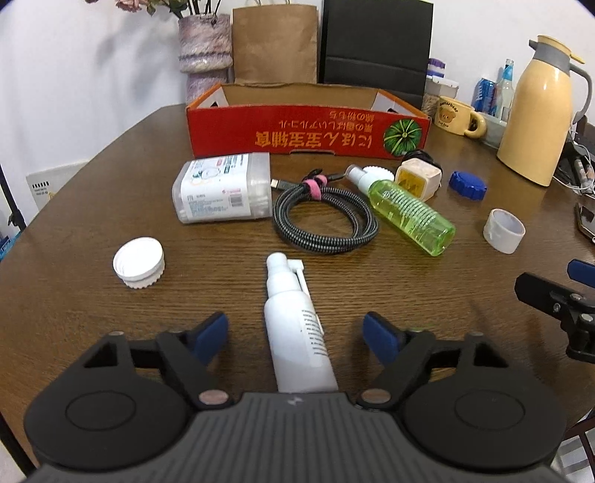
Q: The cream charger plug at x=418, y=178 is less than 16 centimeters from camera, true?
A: no
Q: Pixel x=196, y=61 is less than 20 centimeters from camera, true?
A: no
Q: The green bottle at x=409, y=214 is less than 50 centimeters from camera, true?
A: yes
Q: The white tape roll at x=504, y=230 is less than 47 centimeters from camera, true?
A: yes
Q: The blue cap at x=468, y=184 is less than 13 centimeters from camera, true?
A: no
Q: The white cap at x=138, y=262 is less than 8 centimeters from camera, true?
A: no
